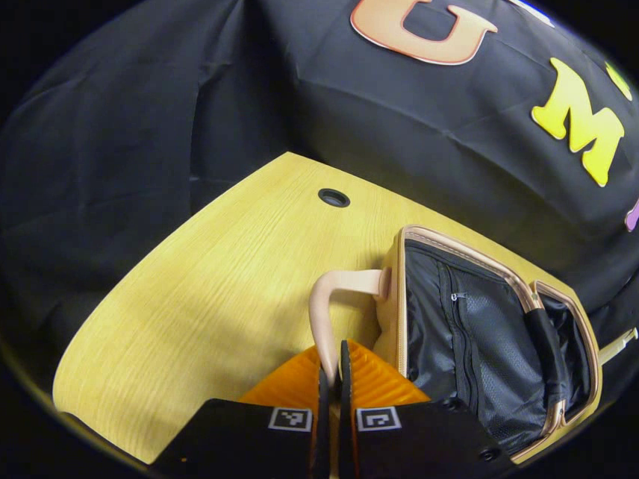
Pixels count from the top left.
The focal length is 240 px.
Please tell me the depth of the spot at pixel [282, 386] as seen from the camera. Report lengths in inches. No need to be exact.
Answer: 3 inches
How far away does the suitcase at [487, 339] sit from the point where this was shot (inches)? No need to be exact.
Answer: 6 inches
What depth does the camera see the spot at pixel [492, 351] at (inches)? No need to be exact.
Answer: 6 inches
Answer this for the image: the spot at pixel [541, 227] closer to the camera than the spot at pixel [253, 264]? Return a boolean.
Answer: False
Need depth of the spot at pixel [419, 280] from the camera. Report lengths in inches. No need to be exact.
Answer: 8 inches
